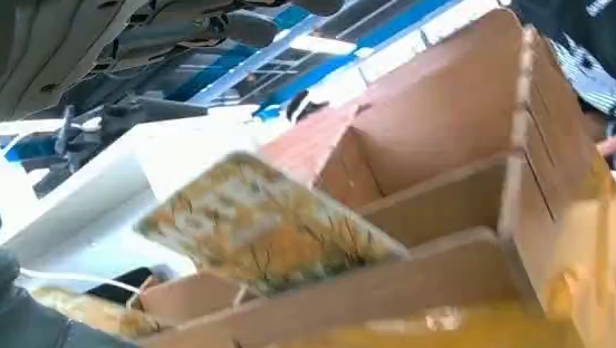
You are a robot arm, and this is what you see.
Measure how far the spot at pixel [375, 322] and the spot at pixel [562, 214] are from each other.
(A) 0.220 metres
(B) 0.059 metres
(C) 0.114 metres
B
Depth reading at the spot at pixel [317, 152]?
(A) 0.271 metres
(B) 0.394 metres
A
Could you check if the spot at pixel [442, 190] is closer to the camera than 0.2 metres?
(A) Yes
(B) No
A
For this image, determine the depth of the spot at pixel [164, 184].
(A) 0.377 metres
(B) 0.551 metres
B
